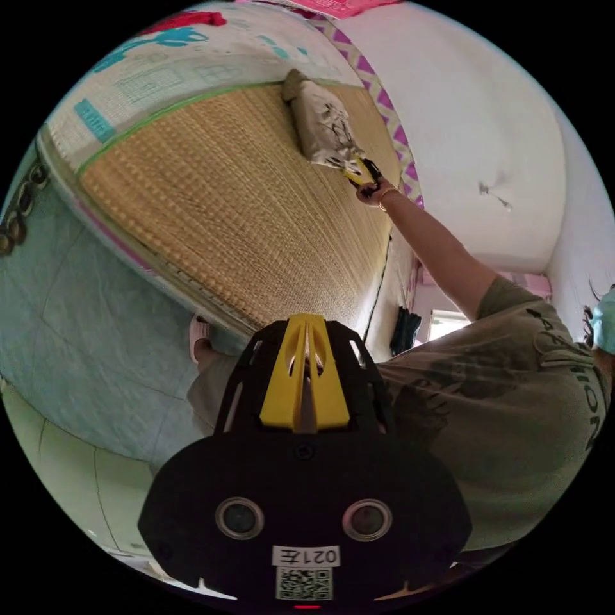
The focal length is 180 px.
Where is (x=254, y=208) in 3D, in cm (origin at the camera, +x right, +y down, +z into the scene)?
(-11.1, -21.1, 31.9)

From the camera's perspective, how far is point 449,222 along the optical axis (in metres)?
1.747

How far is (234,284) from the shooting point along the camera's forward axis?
30.6 centimetres

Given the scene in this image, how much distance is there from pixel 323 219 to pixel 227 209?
0.299 meters

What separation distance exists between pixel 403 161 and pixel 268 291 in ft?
6.994

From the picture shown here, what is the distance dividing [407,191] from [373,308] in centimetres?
181.4

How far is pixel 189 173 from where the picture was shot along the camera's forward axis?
205 millimetres

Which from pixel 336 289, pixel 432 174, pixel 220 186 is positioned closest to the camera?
pixel 220 186

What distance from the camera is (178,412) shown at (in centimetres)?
84.9

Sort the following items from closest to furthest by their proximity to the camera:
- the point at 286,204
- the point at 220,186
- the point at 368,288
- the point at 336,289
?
1. the point at 220,186
2. the point at 286,204
3. the point at 336,289
4. the point at 368,288

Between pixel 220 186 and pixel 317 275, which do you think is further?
pixel 317 275

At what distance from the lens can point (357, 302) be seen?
730mm

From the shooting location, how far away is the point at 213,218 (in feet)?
0.847

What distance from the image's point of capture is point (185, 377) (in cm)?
89.0

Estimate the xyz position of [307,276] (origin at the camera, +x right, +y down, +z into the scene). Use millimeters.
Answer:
(-6, -97, 466)

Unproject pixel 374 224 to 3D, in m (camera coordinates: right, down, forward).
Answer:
(0.327, -0.453, 0.824)

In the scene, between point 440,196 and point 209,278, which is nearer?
point 209,278

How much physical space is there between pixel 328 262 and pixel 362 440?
1.708ft

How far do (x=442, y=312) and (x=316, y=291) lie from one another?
260.1 centimetres

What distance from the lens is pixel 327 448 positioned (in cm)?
4.8

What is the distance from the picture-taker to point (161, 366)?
30.75 inches

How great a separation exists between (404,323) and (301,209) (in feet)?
4.617

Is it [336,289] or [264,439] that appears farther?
[336,289]
